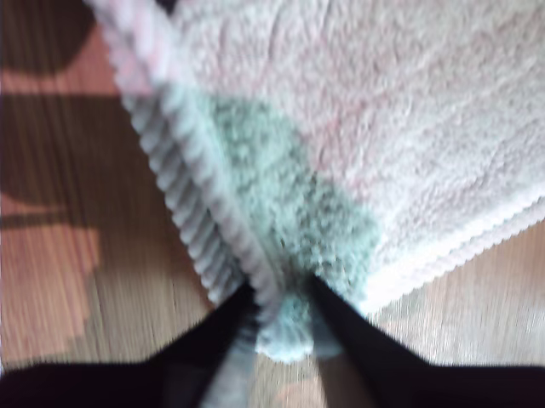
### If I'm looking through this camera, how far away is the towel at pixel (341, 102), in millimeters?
118 millimeters

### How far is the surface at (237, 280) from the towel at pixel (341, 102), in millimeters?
64 millimeters

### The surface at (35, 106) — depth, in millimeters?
96 millimeters

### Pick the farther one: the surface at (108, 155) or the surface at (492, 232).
the surface at (492, 232)

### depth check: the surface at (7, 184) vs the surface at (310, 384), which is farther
the surface at (310, 384)

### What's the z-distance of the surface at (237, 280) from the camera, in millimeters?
122 millimeters

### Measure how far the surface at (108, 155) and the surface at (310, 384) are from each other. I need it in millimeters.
124 millimeters

